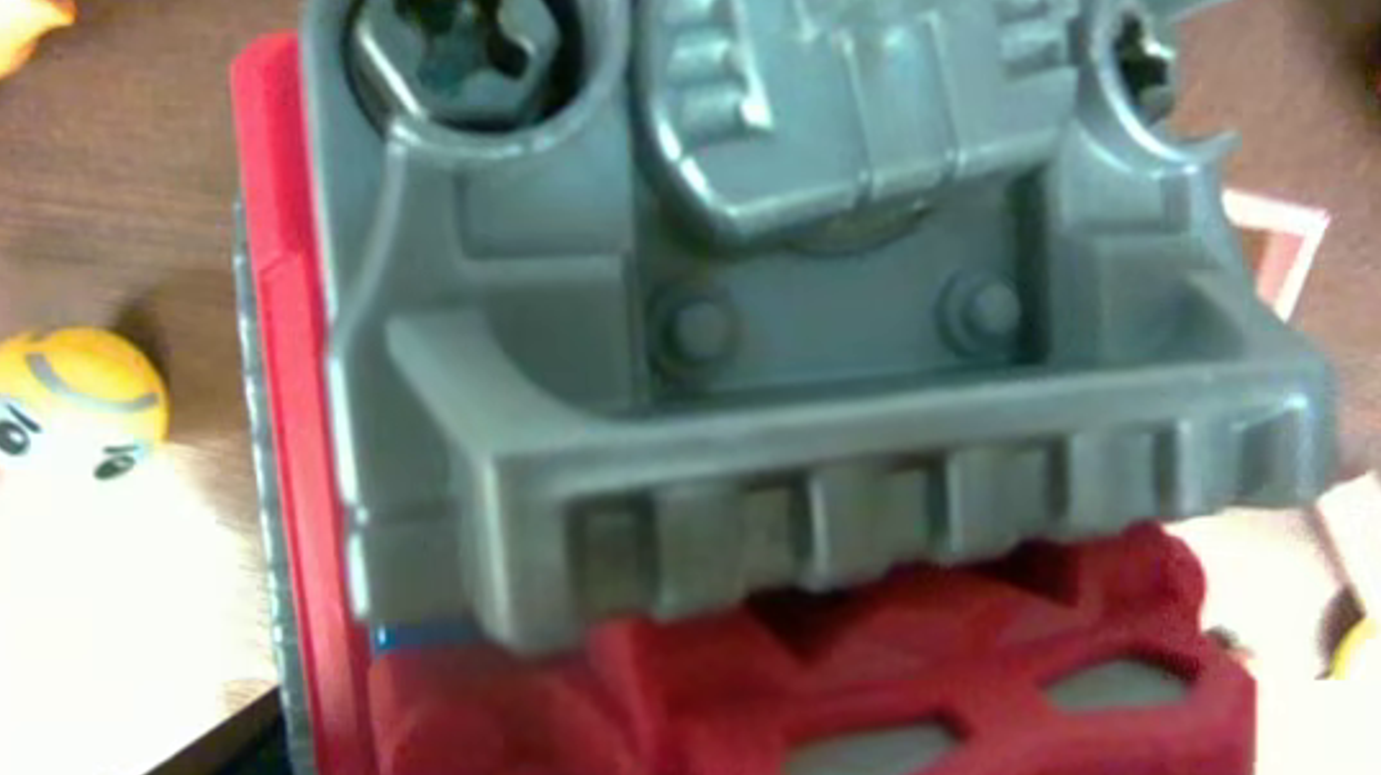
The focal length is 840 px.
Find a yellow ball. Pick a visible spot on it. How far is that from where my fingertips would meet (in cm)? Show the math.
Where the fingertips would meet: pixel (658, 705), depth: about 9.5 cm
Yellow ball: pixel (65, 388), depth: about 27.5 cm
Ahead = object depth - fingertip depth = 27.5 - 9.5 = 18.0 cm
Right of the fingertips: about -19.8 cm
Down from the fingertips: about -3.9 cm
Total distance = sqrt(ahead^2 + right^2 + down^2) = sqrt(18.0^2 + (-19.8)^2 + (-3.9)^2) = 27.0 cm
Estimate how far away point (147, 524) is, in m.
0.338
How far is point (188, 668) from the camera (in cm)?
34.8
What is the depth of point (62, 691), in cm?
36.0
